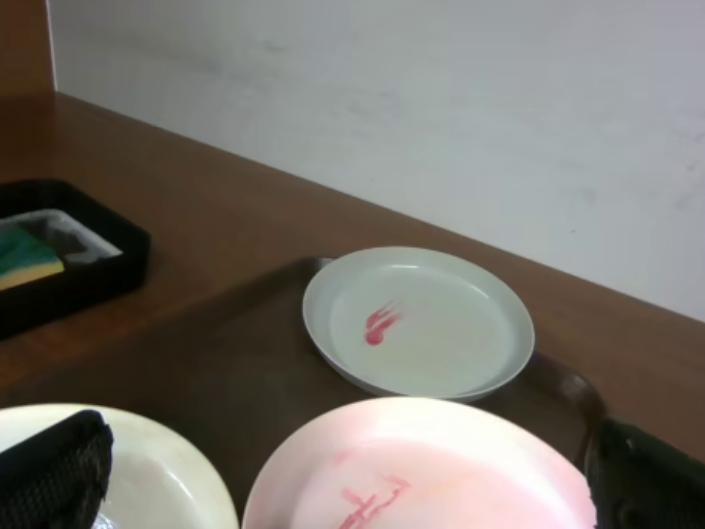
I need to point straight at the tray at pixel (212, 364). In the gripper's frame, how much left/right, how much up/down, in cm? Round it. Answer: 10cm left, then 15cm down.
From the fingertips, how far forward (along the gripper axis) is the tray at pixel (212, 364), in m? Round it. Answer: 0.23m.
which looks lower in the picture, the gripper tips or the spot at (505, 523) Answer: The spot at (505, 523).
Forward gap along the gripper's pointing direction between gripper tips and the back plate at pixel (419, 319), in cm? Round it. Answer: 30cm.
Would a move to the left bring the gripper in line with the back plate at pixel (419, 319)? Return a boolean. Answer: False
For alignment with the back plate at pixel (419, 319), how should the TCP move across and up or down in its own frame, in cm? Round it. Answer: 6cm right, then 16cm down.
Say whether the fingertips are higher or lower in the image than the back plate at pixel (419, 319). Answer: Lower.
